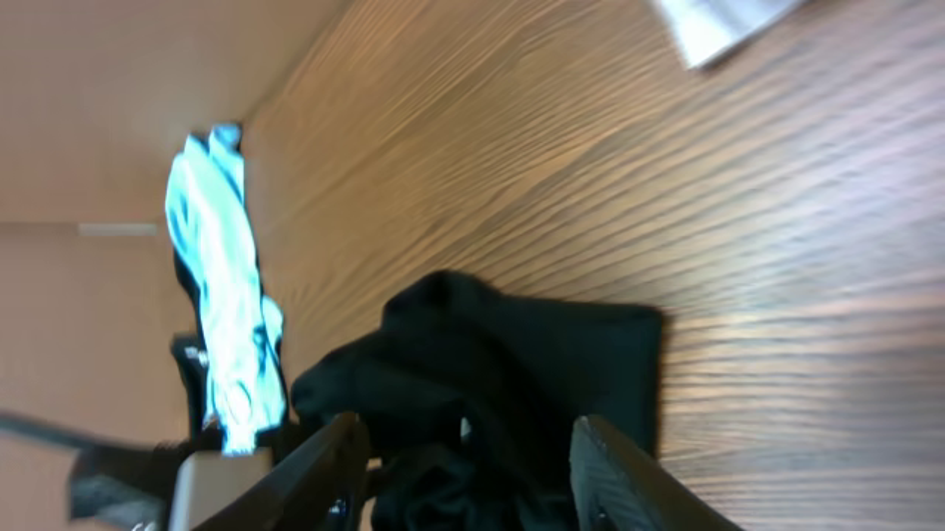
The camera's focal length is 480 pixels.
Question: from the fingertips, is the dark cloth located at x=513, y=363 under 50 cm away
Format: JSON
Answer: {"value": true}

